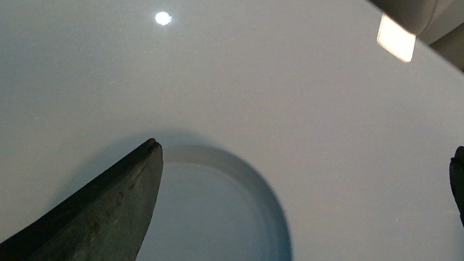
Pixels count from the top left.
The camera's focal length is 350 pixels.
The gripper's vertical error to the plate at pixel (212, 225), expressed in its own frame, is 200 millimetres down.
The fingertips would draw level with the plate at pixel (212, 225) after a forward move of 130 millimetres.
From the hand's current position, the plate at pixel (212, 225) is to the left.
